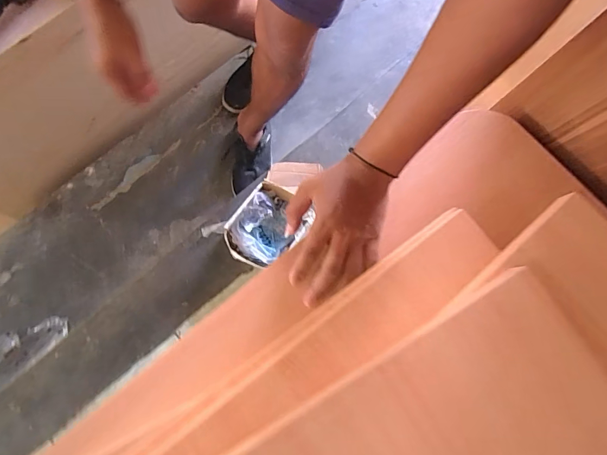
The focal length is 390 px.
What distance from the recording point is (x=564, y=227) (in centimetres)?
35.7

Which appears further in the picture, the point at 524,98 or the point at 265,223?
the point at 265,223

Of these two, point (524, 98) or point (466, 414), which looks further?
point (524, 98)

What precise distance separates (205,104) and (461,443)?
1038 millimetres

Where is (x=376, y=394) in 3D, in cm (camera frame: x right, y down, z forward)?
(5.0, 11.9, 29.0)

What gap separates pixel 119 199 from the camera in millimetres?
1038

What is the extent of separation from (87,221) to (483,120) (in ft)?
3.110

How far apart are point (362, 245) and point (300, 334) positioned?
0.392ft

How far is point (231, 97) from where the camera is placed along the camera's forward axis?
1076 millimetres

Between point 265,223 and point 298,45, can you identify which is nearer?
point 298,45

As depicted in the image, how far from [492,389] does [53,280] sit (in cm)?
102.3

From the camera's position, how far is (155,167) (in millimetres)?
1076

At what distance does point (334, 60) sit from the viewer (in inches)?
48.72

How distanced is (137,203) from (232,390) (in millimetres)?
839

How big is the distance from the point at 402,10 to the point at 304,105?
17.78 inches

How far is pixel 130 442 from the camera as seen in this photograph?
0.350m

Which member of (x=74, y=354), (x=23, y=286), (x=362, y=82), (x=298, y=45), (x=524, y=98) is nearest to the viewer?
(x=524, y=98)

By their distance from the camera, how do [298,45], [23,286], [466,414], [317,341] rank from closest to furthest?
1. [466,414]
2. [317,341]
3. [298,45]
4. [23,286]

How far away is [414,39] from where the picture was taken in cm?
121.6

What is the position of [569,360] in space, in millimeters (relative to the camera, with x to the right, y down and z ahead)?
(194, 98, 314)

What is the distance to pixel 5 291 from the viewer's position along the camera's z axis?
943 millimetres

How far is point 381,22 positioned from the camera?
4.090ft

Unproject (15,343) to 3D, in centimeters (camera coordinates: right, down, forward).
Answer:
(-71.5, 28.8, 90.8)
